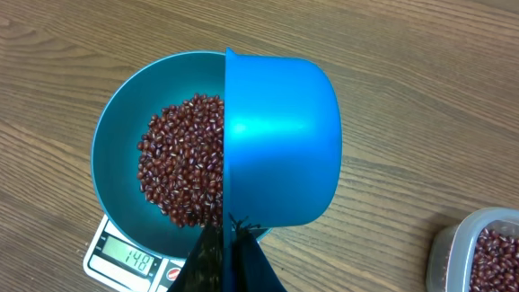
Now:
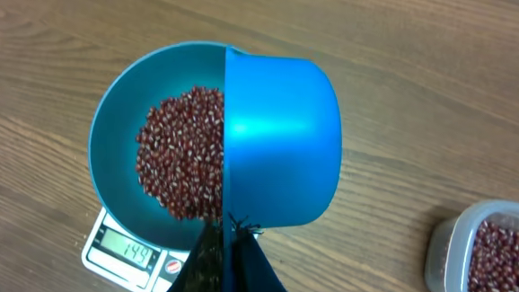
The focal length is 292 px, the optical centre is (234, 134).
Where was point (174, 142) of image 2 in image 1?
[176, 150]
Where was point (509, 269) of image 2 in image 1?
[511, 277]
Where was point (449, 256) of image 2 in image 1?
[450, 264]
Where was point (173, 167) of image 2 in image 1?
[175, 175]
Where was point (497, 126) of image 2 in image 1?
[497, 133]
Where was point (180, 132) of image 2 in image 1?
[181, 140]
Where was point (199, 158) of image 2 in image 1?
[201, 166]
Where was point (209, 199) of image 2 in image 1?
[210, 206]
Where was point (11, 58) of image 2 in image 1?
[14, 66]
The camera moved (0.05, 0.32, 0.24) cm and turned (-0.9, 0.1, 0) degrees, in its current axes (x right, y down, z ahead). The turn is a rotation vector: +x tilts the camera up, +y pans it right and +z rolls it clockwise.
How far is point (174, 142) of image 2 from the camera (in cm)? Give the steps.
In image 1: (176, 150)
Lens distortion: small
Without the rotation = (176, 150) rotated by (0.9, -0.1, 0) degrees = (176, 145)
Parallax in y = 145 − 142 = 3 px, too small to triangulate
Estimated depth ≈ 27.3 cm
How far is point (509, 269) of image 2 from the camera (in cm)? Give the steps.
In image 1: (511, 277)
Lens distortion: small
Without the rotation = (511, 277) rotated by (0.9, -0.1, 0) degrees = (508, 271)
Parallax in y = 271 − 269 = 2 px, too small to triangulate
Estimated depth ≈ 26.7 cm
